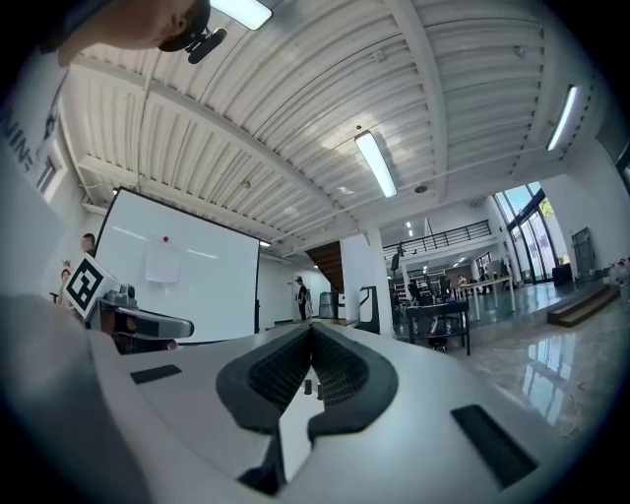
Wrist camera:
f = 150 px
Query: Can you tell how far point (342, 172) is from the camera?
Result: 6.9 feet
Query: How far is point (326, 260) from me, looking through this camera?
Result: 16.3 feet
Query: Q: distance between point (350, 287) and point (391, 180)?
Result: 8.7 feet
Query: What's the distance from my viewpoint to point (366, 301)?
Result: 10.9 feet
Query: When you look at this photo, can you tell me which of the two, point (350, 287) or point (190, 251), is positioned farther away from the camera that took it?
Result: point (350, 287)
